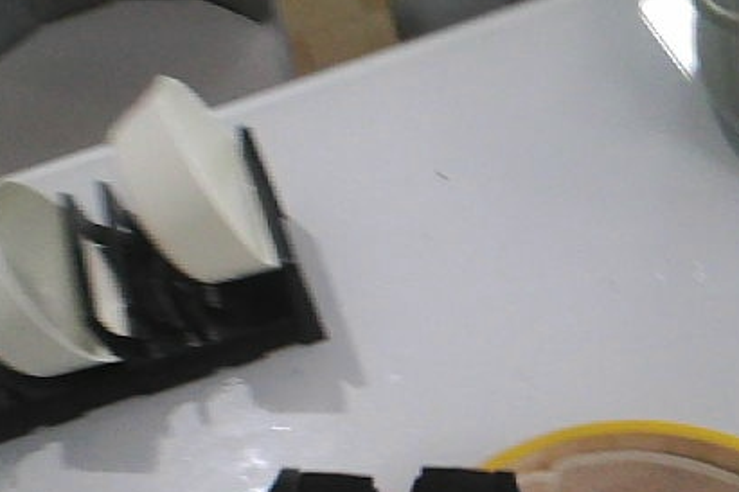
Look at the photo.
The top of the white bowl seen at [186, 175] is six inches above the table.
